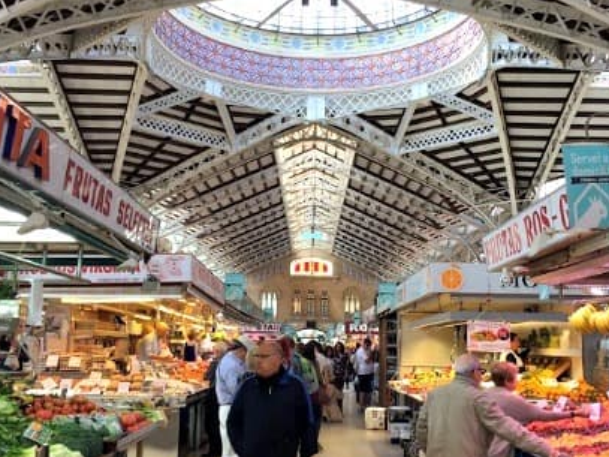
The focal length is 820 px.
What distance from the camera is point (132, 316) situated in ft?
54.8

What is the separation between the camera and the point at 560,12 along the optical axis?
11.5 meters

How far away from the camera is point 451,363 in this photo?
14.5 meters

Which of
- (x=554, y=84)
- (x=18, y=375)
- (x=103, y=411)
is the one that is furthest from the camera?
(x=554, y=84)

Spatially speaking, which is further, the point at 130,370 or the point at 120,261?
the point at 130,370

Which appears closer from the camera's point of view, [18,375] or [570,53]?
[18,375]

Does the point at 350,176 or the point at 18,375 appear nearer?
the point at 18,375

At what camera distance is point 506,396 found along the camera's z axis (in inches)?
215

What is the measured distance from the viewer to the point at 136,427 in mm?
6450

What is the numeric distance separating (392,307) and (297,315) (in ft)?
112

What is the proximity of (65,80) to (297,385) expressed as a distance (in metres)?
12.1

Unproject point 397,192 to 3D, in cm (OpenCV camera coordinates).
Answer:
(300, -116, 2641)

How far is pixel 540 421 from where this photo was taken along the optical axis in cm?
599

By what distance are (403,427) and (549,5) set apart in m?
6.37

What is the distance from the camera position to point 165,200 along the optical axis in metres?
24.7

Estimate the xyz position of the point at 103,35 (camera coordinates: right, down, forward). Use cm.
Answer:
(-313, -301, 1278)

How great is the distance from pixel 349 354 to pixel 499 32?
20.7 meters

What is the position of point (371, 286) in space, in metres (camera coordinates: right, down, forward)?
(4.04, 3.49, 49.18)

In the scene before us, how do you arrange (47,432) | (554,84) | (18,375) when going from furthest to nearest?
(554,84) > (18,375) > (47,432)

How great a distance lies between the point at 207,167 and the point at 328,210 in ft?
55.7

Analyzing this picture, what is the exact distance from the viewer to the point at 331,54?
760 inches

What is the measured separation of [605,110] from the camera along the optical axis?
1570 cm

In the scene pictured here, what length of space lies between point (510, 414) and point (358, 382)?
1468cm
